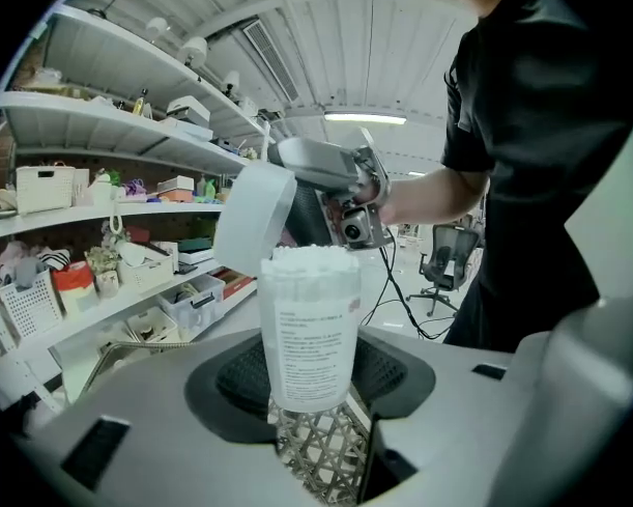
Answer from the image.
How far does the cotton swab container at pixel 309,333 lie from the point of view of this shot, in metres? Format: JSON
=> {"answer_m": 0.067}
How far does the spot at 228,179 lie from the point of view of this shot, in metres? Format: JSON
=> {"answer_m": 1.689}
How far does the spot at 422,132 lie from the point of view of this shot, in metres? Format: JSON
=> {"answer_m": 2.311}
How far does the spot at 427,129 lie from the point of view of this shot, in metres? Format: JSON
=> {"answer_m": 2.151}
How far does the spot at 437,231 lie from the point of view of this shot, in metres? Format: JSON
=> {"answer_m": 1.484}
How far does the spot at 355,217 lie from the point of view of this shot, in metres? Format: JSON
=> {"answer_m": 0.160}
